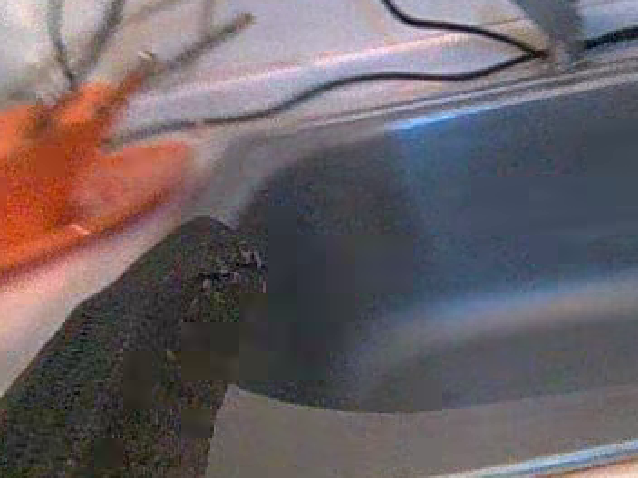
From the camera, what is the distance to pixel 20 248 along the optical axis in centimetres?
41.2

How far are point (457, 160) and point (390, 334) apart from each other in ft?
0.445

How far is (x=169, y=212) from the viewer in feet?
1.399

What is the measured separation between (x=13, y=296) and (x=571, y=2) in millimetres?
411

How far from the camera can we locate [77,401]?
0.068 m

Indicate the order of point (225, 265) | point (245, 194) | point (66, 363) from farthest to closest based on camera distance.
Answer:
point (245, 194), point (225, 265), point (66, 363)

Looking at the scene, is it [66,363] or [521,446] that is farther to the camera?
[521,446]

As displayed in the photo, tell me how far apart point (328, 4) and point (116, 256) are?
0.991 ft

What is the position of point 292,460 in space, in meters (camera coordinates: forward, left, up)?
(0.186, 0.006, -0.055)

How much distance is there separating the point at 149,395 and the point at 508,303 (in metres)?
0.498

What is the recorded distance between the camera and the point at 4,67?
61.2 cm

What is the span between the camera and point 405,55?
57.8cm

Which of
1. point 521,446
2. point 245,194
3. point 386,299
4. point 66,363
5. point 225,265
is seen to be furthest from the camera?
point 386,299

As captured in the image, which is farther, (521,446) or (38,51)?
(38,51)

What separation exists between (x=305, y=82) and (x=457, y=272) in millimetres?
198

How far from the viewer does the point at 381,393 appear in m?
0.505

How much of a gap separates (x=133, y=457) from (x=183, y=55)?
0.557 meters

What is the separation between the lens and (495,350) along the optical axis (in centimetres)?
52.4

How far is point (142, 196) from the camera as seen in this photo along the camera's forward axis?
42.9 cm

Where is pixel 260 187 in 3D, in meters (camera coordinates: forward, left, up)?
(0.456, 0.035, 0.032)

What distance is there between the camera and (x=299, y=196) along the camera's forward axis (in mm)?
482

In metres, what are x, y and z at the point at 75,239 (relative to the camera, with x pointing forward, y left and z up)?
(0.395, 0.124, 0.000)

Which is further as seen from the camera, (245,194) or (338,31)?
(338,31)
